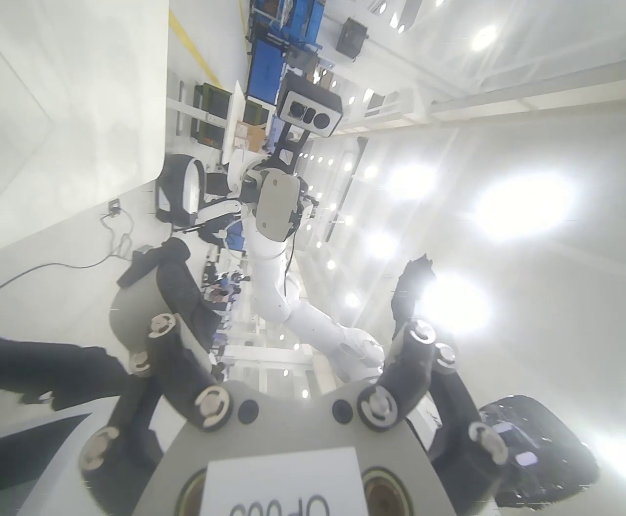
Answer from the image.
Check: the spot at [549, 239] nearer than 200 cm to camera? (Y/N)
N
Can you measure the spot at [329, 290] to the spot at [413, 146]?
411.6 cm
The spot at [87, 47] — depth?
24.1 cm
